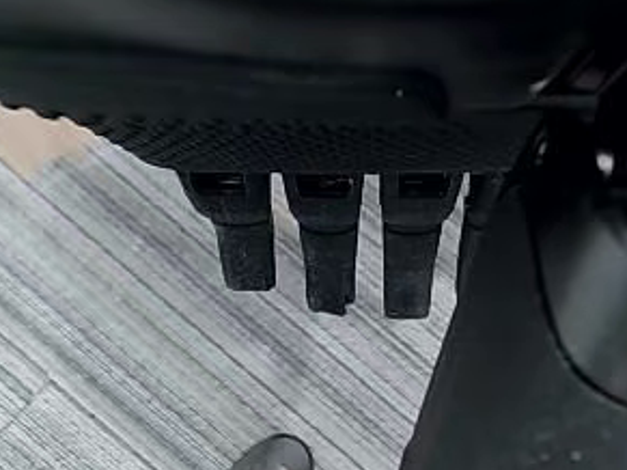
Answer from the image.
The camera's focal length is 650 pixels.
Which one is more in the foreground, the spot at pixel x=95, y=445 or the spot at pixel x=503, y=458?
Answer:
spot at pixel x=503, y=458
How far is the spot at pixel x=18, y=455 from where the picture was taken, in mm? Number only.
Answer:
576
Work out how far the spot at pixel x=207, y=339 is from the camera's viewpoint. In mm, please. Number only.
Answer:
596
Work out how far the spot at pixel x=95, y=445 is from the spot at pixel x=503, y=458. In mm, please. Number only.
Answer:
577
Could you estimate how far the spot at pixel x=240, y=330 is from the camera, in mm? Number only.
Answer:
597
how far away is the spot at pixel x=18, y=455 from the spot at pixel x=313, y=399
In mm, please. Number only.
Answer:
254
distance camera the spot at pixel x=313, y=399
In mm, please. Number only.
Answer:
579
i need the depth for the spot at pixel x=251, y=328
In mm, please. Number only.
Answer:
597
